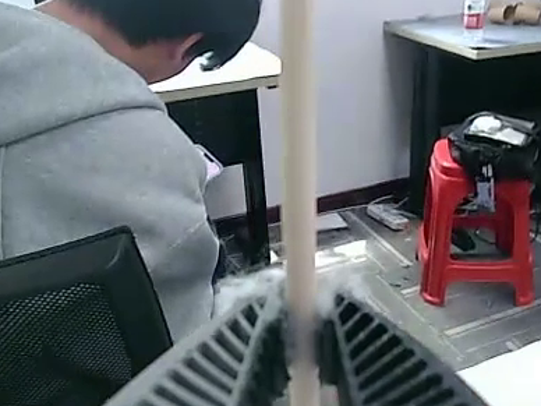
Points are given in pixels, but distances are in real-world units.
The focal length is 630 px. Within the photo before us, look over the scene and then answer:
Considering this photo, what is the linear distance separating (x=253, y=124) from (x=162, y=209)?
4.772ft

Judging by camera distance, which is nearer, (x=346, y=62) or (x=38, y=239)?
(x=38, y=239)

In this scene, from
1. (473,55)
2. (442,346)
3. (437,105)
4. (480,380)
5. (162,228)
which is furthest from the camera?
(437,105)

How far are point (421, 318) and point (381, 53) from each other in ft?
4.079

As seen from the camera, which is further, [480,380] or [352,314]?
[480,380]

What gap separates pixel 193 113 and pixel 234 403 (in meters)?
1.964

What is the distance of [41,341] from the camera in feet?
1.570

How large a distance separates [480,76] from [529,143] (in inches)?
28.63

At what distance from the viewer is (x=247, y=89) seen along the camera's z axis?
202.1 centimetres

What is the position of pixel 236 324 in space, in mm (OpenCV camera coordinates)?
(-6, 21, 113)

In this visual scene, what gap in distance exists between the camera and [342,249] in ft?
7.496

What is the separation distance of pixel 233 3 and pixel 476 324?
139.3cm

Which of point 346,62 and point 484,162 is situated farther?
point 346,62

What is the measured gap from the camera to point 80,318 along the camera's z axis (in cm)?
48.2

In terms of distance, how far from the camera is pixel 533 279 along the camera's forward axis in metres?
2.005

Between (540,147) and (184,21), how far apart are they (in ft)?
5.567

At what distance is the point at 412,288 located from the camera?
6.663 ft

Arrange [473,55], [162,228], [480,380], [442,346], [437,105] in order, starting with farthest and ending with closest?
[437,105] > [473,55] > [442,346] > [162,228] > [480,380]

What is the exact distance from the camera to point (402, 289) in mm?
2027

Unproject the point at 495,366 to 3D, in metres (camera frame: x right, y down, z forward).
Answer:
(0.202, 0.146, 0.566)

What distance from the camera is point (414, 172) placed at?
9.073 ft

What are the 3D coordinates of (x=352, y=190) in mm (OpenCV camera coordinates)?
(367, -56, 2834)

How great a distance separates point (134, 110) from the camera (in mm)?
667
